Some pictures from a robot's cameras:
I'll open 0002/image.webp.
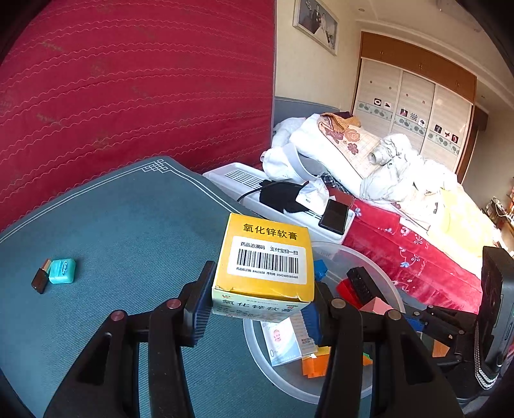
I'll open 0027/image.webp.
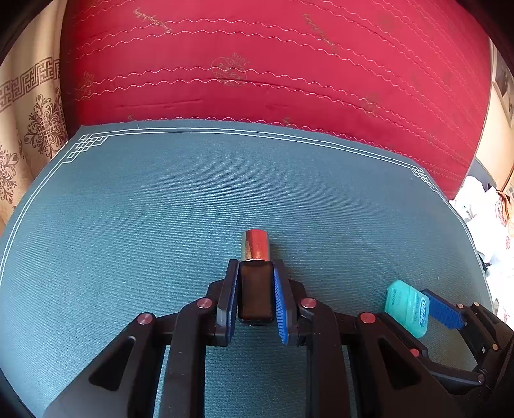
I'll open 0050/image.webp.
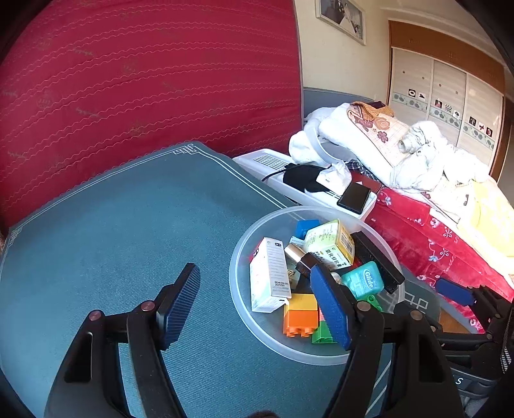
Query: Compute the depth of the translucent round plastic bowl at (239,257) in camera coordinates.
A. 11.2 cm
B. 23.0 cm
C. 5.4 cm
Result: B
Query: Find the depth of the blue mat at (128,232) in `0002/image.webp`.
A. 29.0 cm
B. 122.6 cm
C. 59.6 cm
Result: A
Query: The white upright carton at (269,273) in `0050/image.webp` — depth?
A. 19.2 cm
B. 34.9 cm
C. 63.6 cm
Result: A
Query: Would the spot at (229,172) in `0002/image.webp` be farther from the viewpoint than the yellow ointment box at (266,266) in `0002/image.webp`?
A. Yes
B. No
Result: A
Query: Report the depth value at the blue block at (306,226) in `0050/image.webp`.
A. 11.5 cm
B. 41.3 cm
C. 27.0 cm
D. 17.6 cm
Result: C
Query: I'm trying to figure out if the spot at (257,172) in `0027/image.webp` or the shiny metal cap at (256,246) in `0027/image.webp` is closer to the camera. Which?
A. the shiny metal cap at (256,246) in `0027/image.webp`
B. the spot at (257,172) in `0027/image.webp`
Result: A
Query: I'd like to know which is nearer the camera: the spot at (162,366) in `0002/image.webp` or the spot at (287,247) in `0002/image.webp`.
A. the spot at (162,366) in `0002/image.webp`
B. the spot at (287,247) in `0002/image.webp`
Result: A
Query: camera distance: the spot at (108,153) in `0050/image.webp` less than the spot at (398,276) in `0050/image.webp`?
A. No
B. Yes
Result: A
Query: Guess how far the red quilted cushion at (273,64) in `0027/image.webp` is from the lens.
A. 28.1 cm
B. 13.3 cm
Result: A
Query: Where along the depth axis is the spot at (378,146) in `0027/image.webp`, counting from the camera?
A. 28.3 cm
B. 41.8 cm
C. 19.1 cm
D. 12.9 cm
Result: B
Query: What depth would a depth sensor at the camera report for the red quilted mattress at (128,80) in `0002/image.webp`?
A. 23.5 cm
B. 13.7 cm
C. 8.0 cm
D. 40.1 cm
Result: D
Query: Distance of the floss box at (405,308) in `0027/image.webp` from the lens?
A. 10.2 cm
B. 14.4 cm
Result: A
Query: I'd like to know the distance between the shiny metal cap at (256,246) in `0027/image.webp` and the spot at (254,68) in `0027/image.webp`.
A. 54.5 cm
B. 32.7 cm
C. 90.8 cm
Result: B
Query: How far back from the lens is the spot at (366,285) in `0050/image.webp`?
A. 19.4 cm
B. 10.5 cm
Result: A
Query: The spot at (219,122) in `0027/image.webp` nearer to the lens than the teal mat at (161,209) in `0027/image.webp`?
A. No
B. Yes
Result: A
